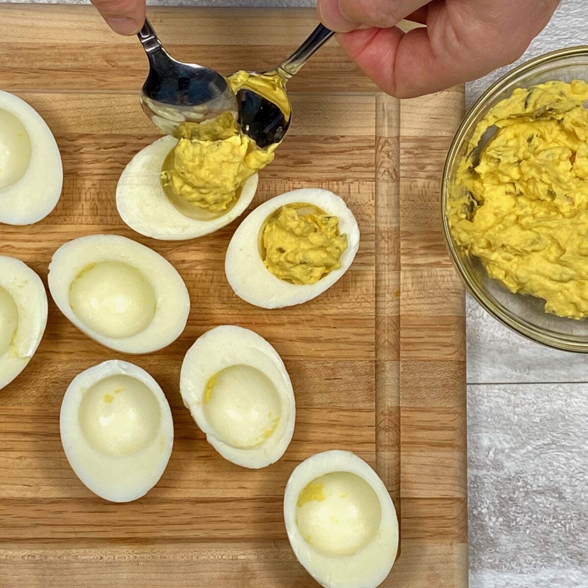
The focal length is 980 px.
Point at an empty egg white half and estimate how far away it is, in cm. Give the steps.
Position in the image: (117, 430)
Opposite edges: (106, 362), (127, 501)
Size in pixels = sqrt((127 - 106)^2 + (501 - 362)^2) = 141 px
Physical size: about 5.6 cm
Distance from the camera = focal length * physical size / size in pixels = 980 * 5.6 / 141 = 38.9 cm
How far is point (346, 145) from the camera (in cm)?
41.3
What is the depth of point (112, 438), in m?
0.391
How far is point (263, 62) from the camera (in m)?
0.410
